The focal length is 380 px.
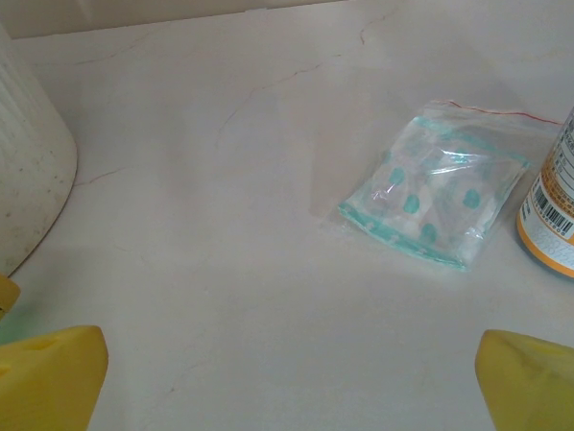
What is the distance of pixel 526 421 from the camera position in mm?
77

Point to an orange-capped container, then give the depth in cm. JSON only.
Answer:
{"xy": [562, 203], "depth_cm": 14.1}

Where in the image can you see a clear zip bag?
(428, 188)

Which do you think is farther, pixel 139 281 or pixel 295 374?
pixel 139 281

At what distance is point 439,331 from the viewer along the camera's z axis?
154 millimetres

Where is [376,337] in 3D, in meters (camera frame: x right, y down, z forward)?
(0.037, 0.051, 0.157)

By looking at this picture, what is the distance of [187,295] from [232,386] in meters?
0.050

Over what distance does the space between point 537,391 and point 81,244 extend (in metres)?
0.217

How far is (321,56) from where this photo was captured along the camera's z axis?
30.2cm

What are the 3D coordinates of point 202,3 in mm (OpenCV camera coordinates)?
(-89, -221, 389)

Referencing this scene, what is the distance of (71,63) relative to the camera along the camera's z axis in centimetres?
35.5

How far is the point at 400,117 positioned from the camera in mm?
241

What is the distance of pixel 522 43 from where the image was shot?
0.908 ft

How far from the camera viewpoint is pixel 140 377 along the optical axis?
16.1 centimetres

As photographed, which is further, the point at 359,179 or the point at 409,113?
the point at 409,113

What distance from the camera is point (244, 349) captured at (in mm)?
162

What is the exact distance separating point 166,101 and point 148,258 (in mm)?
147

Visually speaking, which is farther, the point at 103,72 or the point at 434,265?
the point at 103,72
